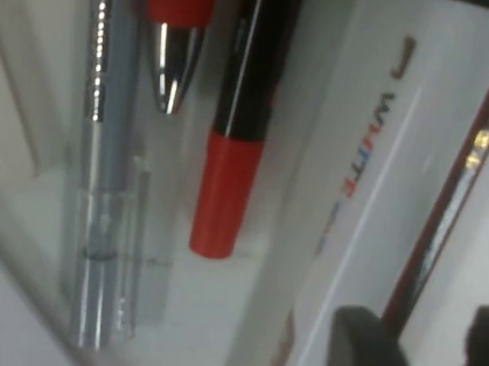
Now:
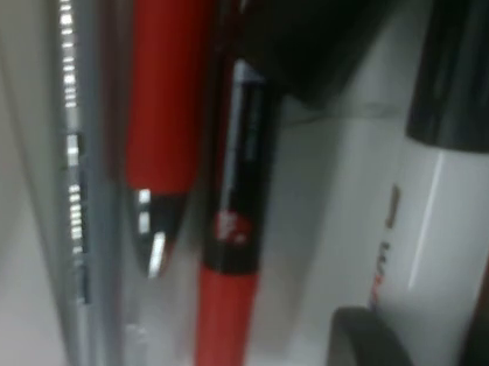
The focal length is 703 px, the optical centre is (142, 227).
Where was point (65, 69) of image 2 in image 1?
out of view
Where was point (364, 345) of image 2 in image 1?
on the gripper
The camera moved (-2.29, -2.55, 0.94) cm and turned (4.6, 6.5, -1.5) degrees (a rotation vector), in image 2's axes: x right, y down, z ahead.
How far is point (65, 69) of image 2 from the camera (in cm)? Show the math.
Same point in image 1: out of view, so can't triangulate
Depth by eye ~ 11.1 cm
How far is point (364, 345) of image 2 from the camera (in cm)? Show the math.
Same point in image 1: it moves with the camera, so can't triangulate
Depth by eye ~ 9.6 cm
